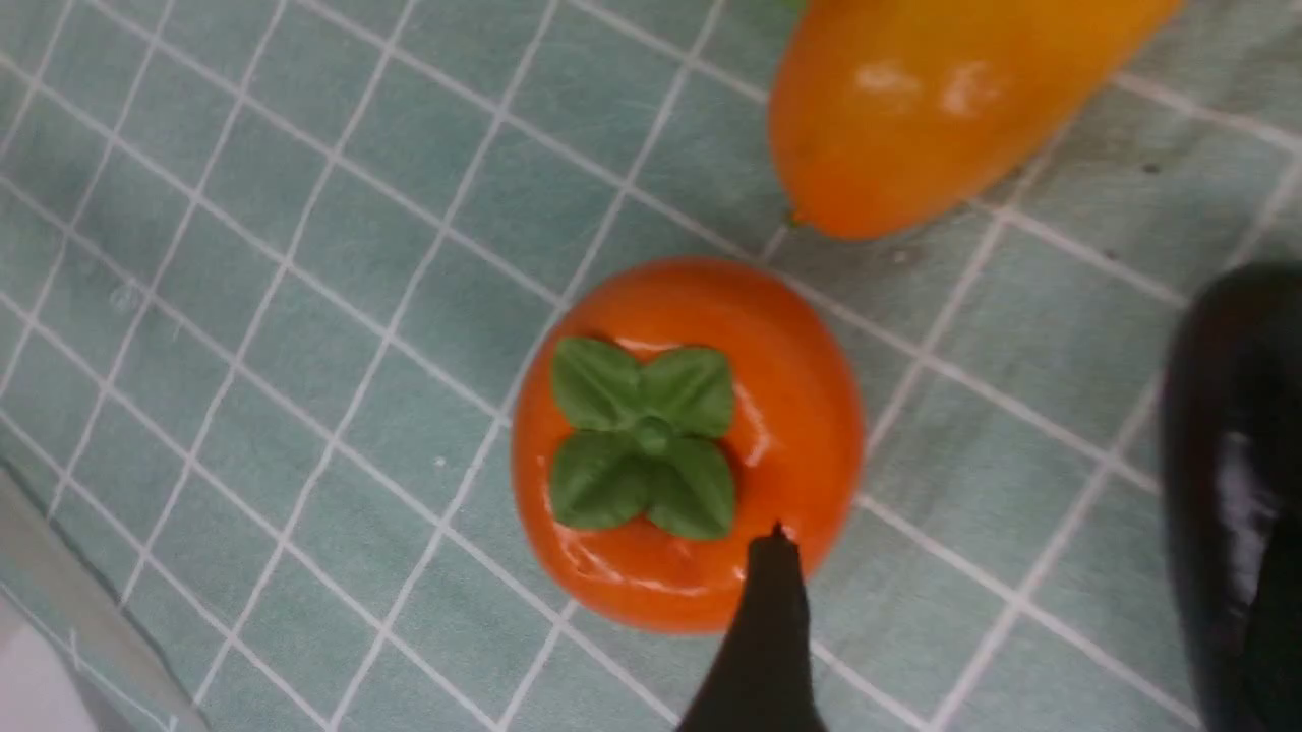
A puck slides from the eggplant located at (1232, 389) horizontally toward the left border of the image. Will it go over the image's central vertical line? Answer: yes
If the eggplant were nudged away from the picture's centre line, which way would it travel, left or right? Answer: right
